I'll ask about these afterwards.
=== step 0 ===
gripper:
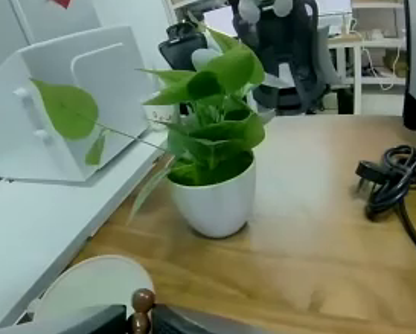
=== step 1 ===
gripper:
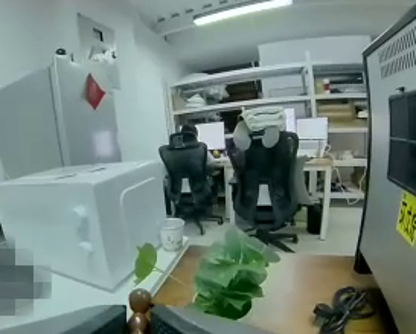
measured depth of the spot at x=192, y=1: 297.4 centimeters
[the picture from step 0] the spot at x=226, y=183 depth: 21.3 centimeters
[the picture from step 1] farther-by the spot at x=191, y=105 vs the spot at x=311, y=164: 129.7 centimeters
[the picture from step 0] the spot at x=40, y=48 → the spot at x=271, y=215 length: 40.8 centimeters
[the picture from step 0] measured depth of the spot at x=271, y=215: 28.4 centimeters
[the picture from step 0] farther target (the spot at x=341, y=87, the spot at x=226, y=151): The spot at x=341, y=87
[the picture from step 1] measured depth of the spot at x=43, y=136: 92.4 centimeters
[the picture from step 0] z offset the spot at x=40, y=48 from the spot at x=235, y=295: 7.6 centimeters
